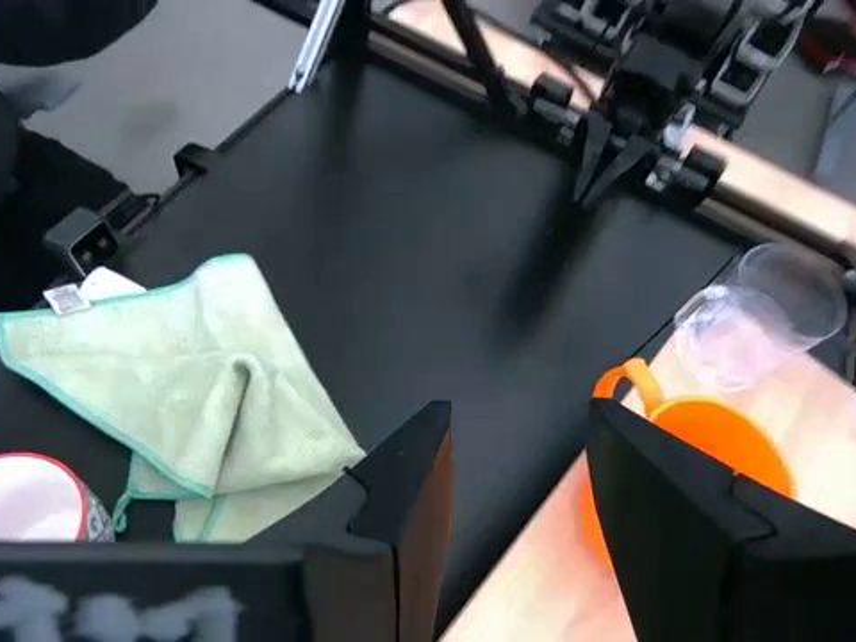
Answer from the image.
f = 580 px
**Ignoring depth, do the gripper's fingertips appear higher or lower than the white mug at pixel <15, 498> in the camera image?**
higher

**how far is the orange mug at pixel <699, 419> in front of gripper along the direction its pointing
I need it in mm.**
168 mm

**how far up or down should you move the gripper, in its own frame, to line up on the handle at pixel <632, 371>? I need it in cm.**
down by 7.6 cm

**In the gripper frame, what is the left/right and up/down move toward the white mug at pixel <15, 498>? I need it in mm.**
left by 260 mm, then down by 147 mm

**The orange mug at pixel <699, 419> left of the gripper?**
no

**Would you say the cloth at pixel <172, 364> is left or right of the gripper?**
left

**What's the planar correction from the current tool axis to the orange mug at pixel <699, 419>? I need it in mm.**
right by 113 mm, then down by 96 mm

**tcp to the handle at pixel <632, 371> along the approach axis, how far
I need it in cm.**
18.4 cm

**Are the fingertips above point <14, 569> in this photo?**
yes

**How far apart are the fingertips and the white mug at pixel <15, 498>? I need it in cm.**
34.3 cm

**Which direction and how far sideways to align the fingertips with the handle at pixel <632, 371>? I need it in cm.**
right by 8.0 cm

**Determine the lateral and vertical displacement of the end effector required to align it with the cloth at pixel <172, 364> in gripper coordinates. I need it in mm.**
left by 236 mm, then down by 130 mm

